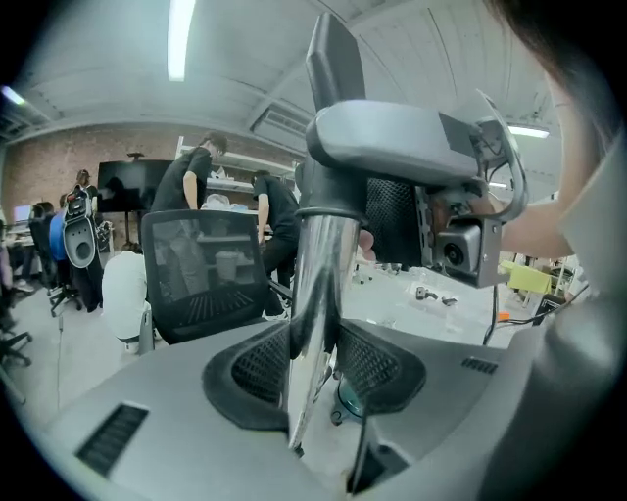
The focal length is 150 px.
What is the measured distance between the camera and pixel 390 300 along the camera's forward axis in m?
2.02

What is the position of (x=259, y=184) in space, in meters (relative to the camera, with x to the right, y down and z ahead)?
(-0.478, -0.571, 1.216)

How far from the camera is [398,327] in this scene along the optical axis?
4.095ft

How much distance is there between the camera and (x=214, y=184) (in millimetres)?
1993

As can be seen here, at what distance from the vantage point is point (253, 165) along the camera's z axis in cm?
237.9

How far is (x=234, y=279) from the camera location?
0.61 m

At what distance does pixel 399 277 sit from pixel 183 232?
11.922ft

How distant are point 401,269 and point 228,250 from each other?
3989 millimetres

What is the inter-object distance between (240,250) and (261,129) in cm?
290.5

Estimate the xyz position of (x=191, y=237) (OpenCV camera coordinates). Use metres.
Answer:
(-0.489, -0.046, 0.500)

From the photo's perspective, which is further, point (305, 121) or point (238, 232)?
point (305, 121)

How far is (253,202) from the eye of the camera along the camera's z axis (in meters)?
2.84

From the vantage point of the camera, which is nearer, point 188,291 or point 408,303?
point 188,291

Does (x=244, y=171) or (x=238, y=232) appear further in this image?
(x=244, y=171)

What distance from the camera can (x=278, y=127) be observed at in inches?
88.76

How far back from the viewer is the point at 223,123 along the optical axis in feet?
6.62

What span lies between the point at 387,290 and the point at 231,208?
290.9cm

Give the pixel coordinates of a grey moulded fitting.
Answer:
[392,142]
